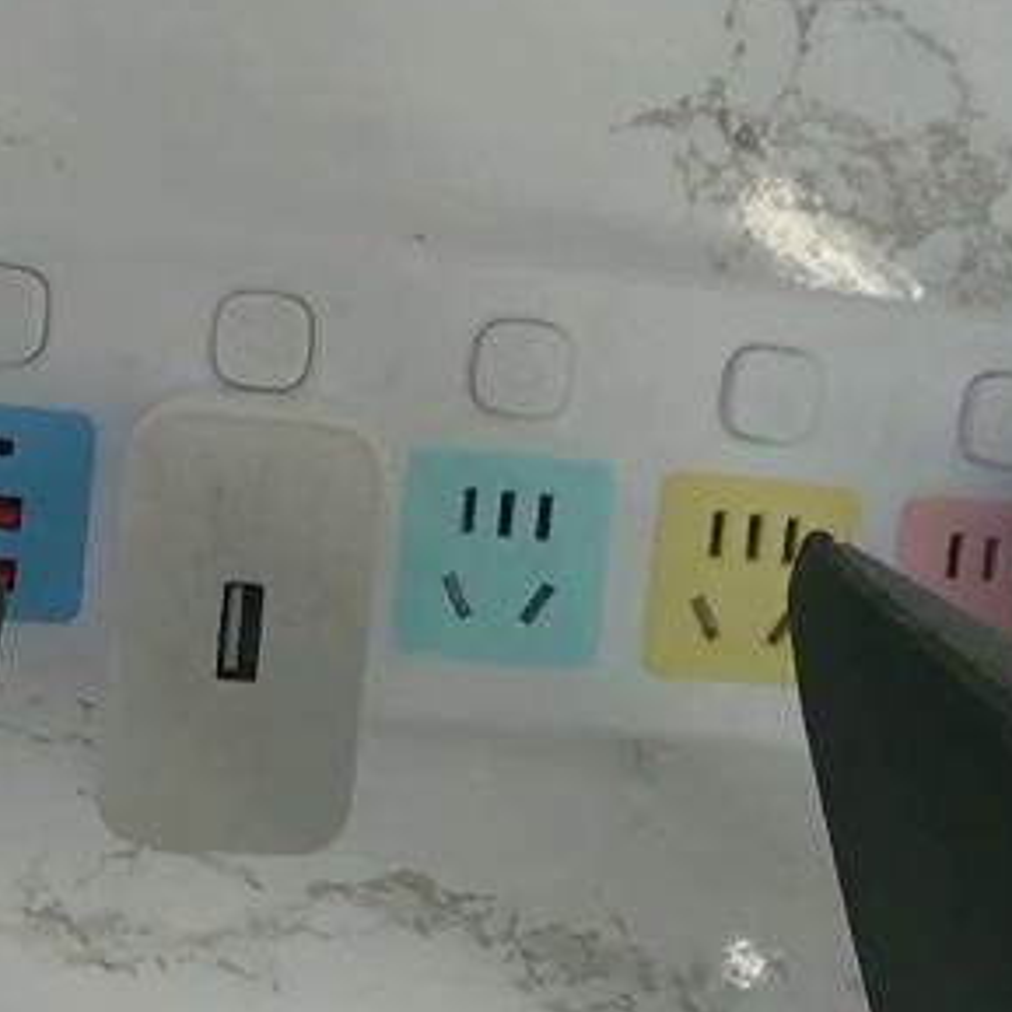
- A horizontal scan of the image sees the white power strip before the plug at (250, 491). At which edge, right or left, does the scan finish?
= left
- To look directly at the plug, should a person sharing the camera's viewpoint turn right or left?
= left
